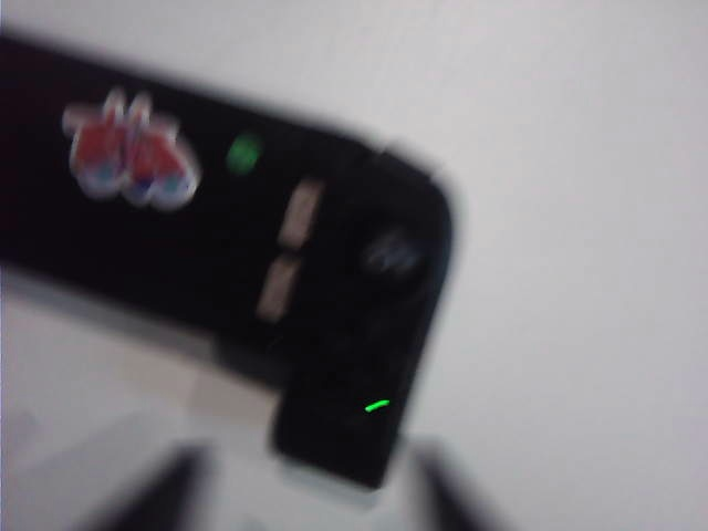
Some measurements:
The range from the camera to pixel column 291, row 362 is 0.16m.
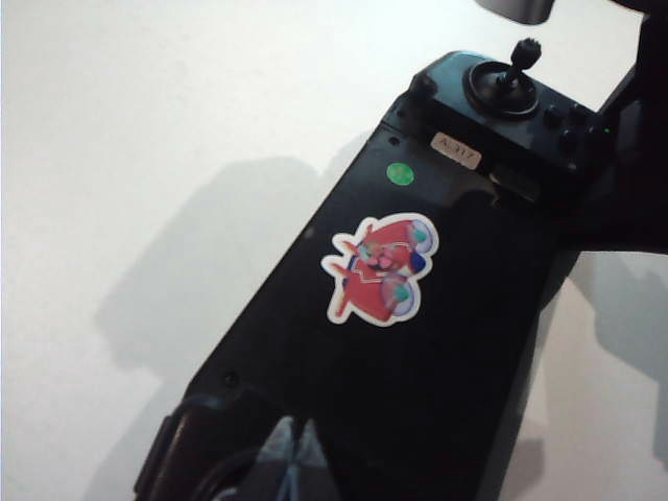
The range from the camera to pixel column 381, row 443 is 0.13m.
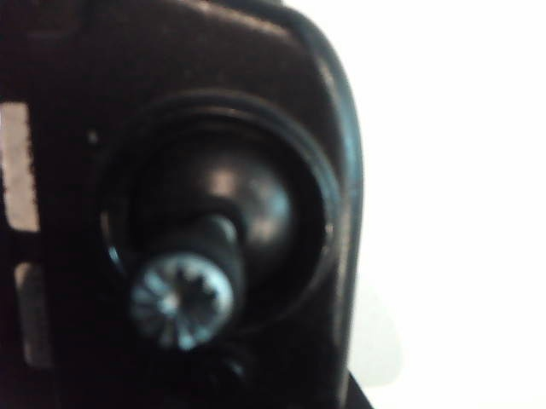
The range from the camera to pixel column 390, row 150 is 0.09m.
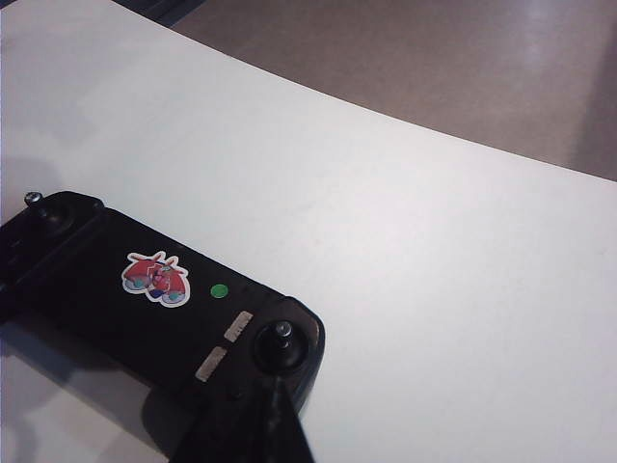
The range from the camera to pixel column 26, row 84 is 0.41m.
